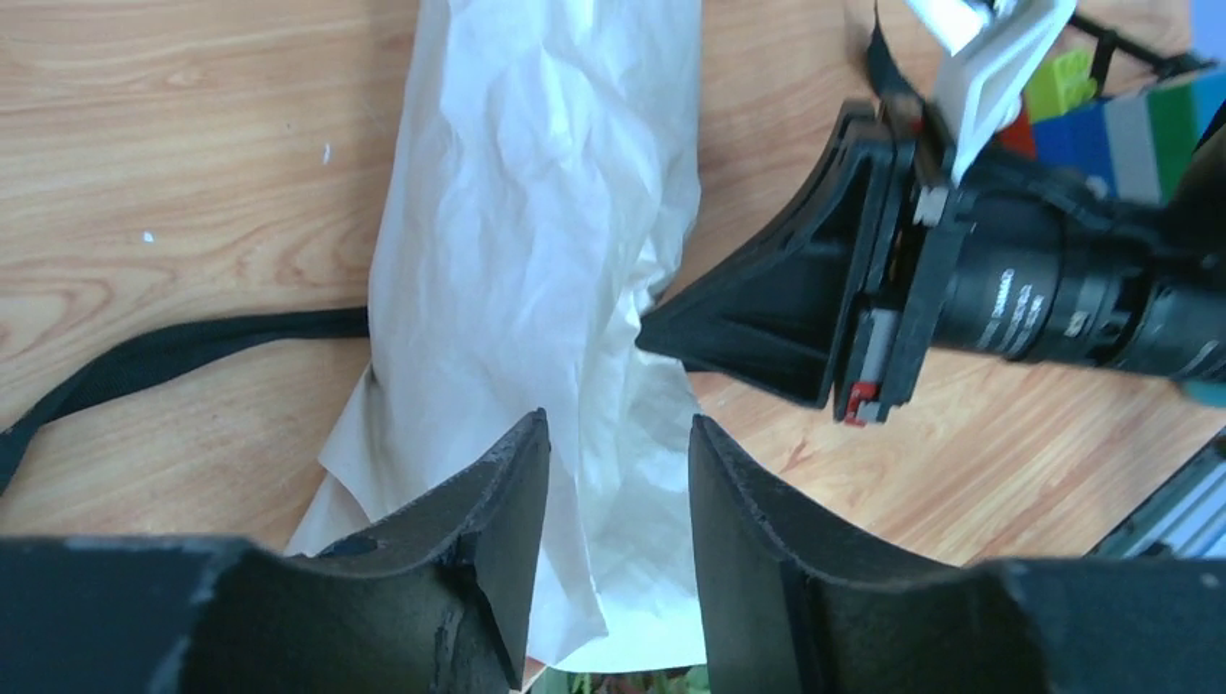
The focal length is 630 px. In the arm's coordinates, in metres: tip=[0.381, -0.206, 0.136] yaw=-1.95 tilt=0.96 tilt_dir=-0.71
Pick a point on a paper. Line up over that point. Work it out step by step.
Paper: pixel (542, 208)
Going straight down, the gripper lands at: (489, 392)
Gap right in the picture: about -0.002 m
Gap up in the picture: about 0.062 m
Picture right, in the arm's axes = (cos(yaw), sin(yaw)) = (cos(-1.95), sin(-1.95)) = (-0.370, -0.929)
Picture up, in the arm's axes = (-sin(yaw), cos(yaw)) = (0.929, -0.370)
Move = gap right * picture right + gap up * picture up = -0.002 * (-0.370, -0.929) + 0.062 * (0.929, -0.370) = (0.058, -0.021) m
New position = tip + move = (0.381, -0.206) + (0.058, -0.021) = (0.439, -0.227) m
Distance to move = sqrt(0.058^2 + (-0.021)^2) = 0.062 m
Already lined up (within 0.02 m)? 0.062 >= 0.02, so no
